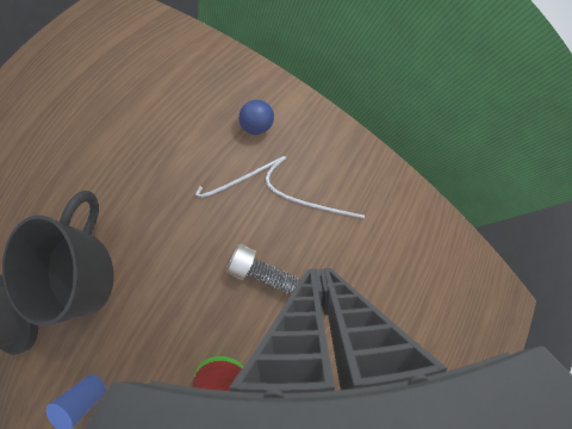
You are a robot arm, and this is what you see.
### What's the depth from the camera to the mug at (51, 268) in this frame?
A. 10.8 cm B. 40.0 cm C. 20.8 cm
C. 20.8 cm

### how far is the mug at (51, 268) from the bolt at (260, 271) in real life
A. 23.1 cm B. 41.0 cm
A. 23.1 cm

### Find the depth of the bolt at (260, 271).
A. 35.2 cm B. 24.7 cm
B. 24.7 cm

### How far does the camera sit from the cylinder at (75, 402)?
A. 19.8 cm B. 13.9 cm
B. 13.9 cm

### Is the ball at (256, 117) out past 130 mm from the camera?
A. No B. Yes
B. Yes

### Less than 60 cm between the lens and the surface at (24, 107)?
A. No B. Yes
B. Yes

